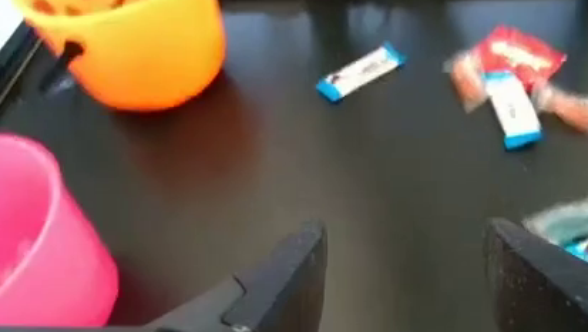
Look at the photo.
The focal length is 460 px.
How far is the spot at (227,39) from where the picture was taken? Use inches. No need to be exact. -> I'd say 22 inches.
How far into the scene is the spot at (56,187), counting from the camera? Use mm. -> It's about 299 millimetres away.
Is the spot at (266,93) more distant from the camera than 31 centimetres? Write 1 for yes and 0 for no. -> 1
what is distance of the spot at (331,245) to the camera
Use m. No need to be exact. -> Maybe 0.37 metres.
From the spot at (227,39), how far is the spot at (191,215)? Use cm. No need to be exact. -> roughly 24 centimetres
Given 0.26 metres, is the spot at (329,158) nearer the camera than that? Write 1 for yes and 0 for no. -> 0
